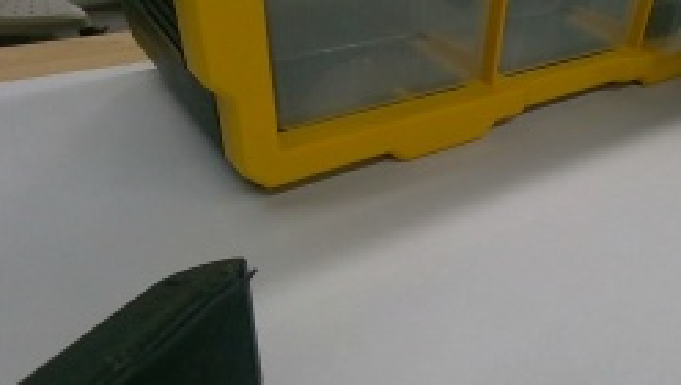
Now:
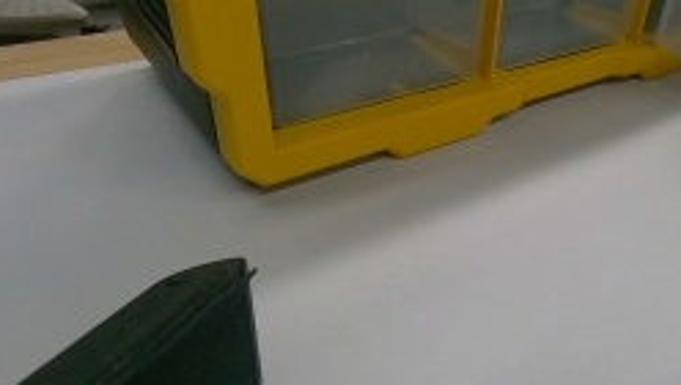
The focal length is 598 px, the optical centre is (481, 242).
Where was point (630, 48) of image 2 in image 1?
[630, 54]
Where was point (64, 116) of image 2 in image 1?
[67, 117]
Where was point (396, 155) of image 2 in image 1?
[399, 158]
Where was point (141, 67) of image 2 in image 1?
[145, 69]
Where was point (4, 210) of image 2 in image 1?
[8, 210]
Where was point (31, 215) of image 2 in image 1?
[35, 215]
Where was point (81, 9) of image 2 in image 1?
[79, 10]
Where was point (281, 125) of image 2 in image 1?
[285, 127]
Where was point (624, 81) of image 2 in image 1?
[624, 87]
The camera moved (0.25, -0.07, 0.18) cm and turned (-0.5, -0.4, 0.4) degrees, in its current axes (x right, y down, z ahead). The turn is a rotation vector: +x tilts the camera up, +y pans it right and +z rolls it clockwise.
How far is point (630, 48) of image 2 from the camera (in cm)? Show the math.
Match in image 1: (630, 54)
Lens distortion: small
Corrected for the turn = (630, 54) rotated by (0.5, 0.4, -0.4) degrees = (634, 47)
Shift in x = 634 - 630 = 4 px, too small to triangulate
Depth ≈ 36.6 cm
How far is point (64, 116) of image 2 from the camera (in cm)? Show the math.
Match in image 1: (67, 117)
Lens distortion: small
Corrected for the turn = (67, 117) rotated by (0.5, 0.4, -0.4) degrees = (72, 115)
Shift in x = 72 - 64 = 8 px, too small to triangulate
Depth ≈ 28.6 cm
